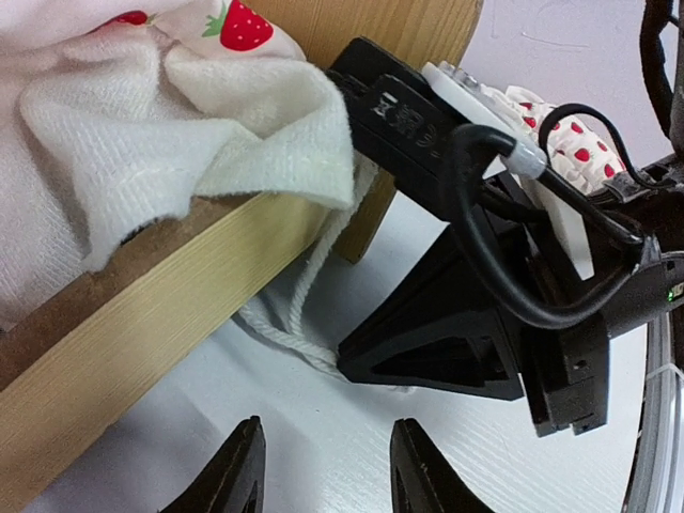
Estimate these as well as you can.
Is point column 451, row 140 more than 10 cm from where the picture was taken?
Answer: no
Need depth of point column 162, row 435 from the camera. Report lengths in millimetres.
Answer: 127 mm
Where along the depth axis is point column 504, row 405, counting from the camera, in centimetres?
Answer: 17 cm
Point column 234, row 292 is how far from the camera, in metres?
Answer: 0.11 m
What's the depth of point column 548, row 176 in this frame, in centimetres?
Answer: 8 cm
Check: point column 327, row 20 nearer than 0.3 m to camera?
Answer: yes
